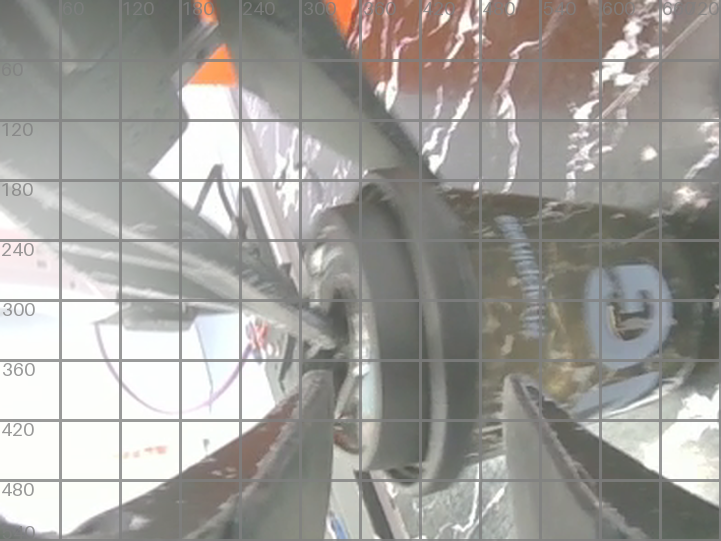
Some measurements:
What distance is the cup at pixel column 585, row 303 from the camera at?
Roughly 6.9 in.
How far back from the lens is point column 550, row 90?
Estimated at 10.8 in.
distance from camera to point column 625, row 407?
Point column 625, row 407 sits about 7.9 in away.
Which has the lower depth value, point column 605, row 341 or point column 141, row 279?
Point column 605, row 341 is closer.
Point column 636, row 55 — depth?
Around 9.1 in.
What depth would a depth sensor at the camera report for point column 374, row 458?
It's 6.8 in away.
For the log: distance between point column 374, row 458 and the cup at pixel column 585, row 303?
Just about 2.6 in.
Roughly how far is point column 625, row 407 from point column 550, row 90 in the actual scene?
Looks like 5.2 in.
